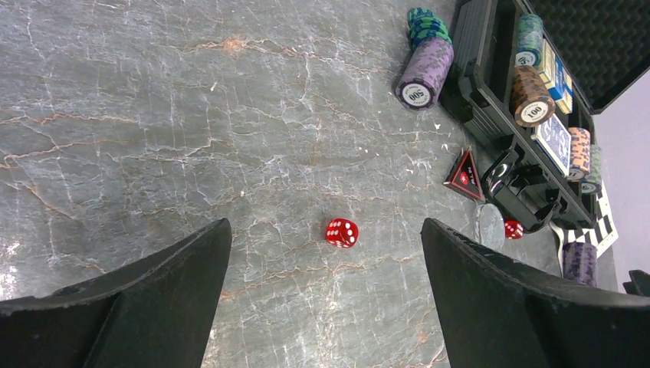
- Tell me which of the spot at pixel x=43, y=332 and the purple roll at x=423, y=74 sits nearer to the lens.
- the spot at pixel x=43, y=332
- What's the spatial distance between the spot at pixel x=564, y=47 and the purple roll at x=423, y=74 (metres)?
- About 0.354 metres.
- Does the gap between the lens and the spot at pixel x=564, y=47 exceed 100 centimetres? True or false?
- False
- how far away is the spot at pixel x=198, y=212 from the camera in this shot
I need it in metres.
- It's roughly 0.198 metres from the lens.
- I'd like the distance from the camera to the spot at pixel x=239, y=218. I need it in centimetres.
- 21.2 centimetres or so.
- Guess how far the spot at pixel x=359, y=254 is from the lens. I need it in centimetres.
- That's 26.8 centimetres.
